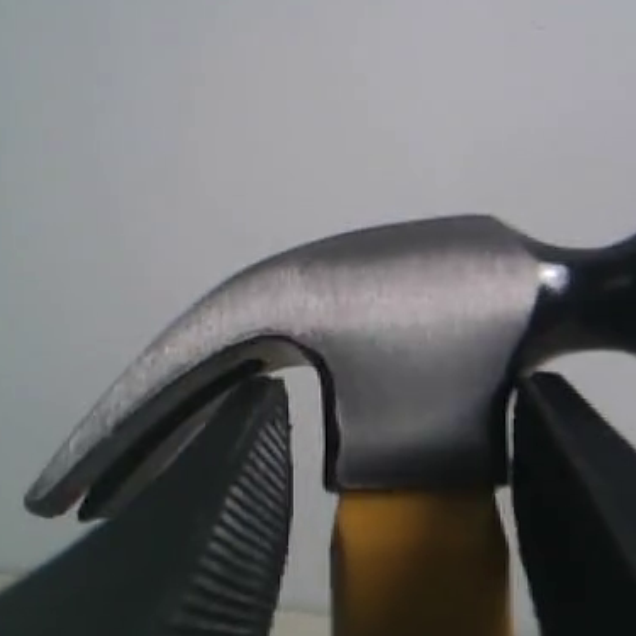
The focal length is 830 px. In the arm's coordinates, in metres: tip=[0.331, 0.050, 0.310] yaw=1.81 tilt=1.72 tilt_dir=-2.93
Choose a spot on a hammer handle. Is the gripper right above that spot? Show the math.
Hammer handle: pixel (419, 558)
Where the gripper would land: (403, 435)
Offset right in the image ≈ 0.001 m
Offset up in the image ≈ -0.014 m
Image right, in the arm's axes = (cos(yaw), sin(yaw)) = (cos(1.81), sin(1.81)) = (-0.237, 0.972)
Image up, in the arm's axes = (-sin(yaw), cos(yaw)) = (-0.972, -0.237)
Move = offset right × image right + offset up × image up = 0.001 × (-0.237, 0.972) + (-0.014) × (-0.972, -0.237) = (0.013, 0.004) m
Goal = tip + move = (0.331, 0.050) + (0.013, 0.004) = (0.344, 0.054) m
Distance to move = √(0.013² + 0.004²) = 0.014 m
Lined up (within 0.02 m)? 0.014 < 0.02, so yes
